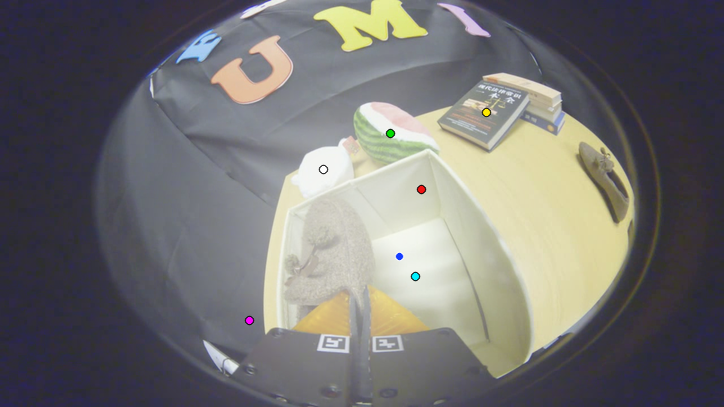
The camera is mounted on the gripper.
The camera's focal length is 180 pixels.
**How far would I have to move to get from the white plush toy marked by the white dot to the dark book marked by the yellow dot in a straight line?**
around 44.0 cm

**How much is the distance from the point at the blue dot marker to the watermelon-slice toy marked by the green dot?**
around 26.0 cm

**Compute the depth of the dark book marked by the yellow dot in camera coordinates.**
around 32.6 cm

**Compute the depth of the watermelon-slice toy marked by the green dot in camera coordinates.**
around 32.5 cm

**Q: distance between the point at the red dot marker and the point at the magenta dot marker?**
around 98.7 cm

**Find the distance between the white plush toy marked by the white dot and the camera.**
around 38.1 cm

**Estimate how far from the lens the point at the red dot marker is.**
around 22.6 cm

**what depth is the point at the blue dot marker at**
around 27.9 cm

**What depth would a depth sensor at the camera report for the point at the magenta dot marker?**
around 56.0 cm

